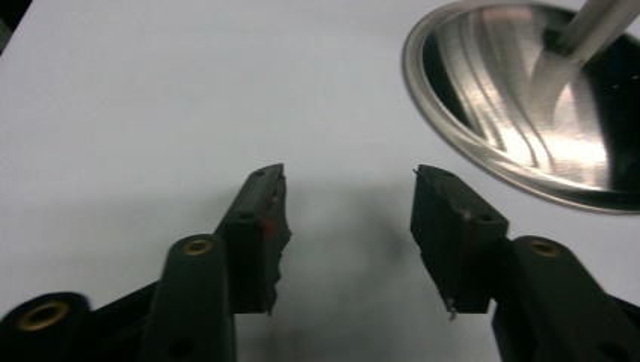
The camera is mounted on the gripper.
From the viewpoint of this photo, point (467, 151) is 13.3 cm away.
Measured from the camera, point (255, 110) is 14.4 cm away.
The picture puts point (305, 261) at a depth of 10.8 cm.
Of point (435, 312) and point (494, 181), the shallower in depth is point (435, 312).
